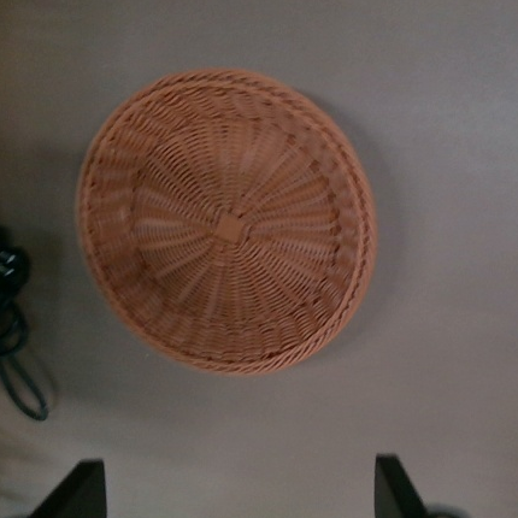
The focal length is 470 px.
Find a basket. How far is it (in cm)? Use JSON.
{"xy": [227, 217], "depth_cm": 47.9}
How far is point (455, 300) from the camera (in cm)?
49.1
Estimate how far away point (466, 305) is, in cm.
49.1
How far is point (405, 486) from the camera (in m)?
0.127
